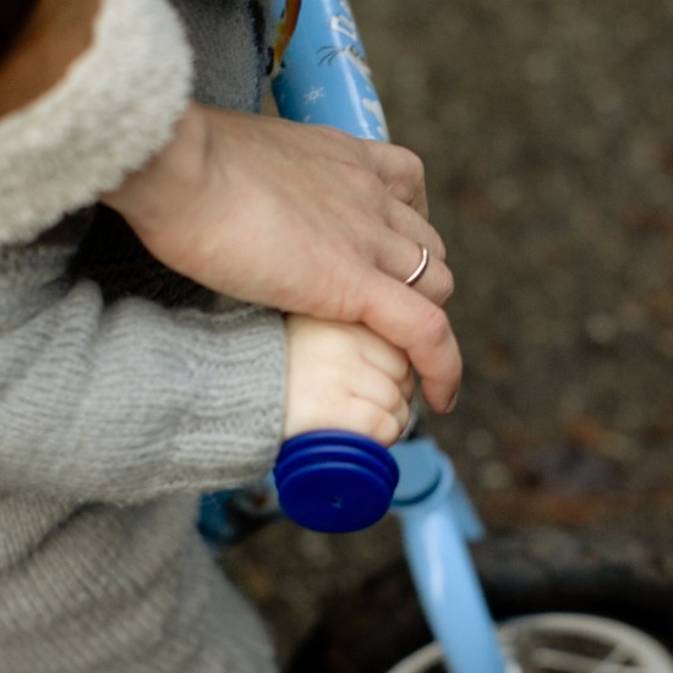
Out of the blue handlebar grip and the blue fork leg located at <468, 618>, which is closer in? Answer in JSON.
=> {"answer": "blue handlebar grip"}
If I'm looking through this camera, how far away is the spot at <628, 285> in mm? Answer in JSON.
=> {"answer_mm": 1354}
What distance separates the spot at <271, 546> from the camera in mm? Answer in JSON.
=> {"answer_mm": 1210}
